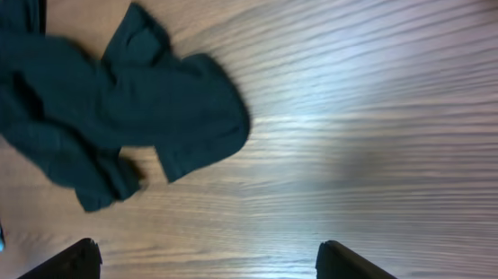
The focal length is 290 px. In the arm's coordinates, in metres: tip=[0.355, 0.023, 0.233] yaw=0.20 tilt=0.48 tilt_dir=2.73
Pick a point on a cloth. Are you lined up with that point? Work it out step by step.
Cloth: pixel (73, 106)
Spot straight below the gripper: (298, 148)
Error right in the picture ≈ -0.307 m
Error up in the picture ≈ 0.043 m
Picture right, in the arm's axes = (cos(yaw), sin(yaw)) = (cos(0.20), sin(0.20)) = (0.980, 0.199)
Picture up, in the arm's axes = (-sin(yaw), cos(yaw)) = (-0.199, 0.980)
Move = error right × picture right + error up × picture up = -0.307 × (0.980, 0.199) + 0.043 × (-0.199, 0.980) = (-0.309, -0.019) m
Target = tip + move = (0.355, 0.023) + (-0.309, -0.019) = (0.046, 0.004) m
Distance to move = √((-0.309)² + (-0.019)²) = 0.310 m
Lined up (within 0.02 m)? 0.310 ≥ 0.02, so no
